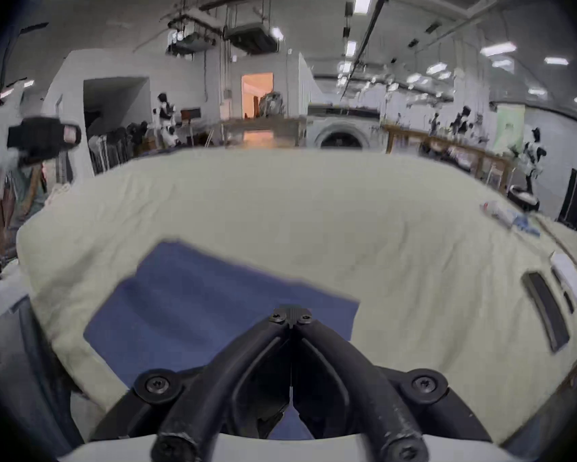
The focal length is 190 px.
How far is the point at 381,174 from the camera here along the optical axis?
22.43 inches

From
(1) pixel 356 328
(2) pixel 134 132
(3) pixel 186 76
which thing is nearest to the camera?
(1) pixel 356 328

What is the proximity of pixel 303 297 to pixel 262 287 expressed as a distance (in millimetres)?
48

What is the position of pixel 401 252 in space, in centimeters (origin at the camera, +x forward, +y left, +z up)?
(24.9, -16.4, -3.2)

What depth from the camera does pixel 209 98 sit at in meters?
4.835

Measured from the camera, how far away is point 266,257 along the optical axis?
253 millimetres

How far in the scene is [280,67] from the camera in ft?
15.360

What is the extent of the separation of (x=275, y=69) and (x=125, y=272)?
6.922m

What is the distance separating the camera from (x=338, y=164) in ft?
2.174

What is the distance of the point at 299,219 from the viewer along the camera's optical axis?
13.06 inches

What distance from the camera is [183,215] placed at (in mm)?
347

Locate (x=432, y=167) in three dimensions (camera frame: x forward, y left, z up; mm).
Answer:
(733, -700, 299)

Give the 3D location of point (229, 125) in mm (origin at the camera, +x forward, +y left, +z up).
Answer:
(1577, 557, 985)

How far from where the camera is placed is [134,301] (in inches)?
7.10

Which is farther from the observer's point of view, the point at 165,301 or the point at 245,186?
the point at 245,186

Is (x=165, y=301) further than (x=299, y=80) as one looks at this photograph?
No

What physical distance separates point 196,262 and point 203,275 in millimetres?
30

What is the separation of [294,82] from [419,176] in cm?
629.1

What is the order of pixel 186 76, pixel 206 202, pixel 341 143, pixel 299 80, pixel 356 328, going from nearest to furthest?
pixel 356 328
pixel 206 202
pixel 341 143
pixel 186 76
pixel 299 80

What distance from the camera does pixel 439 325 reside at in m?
0.145

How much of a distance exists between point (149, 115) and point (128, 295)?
5.549 m

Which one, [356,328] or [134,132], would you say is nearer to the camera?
[356,328]

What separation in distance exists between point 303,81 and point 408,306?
751.8 centimetres
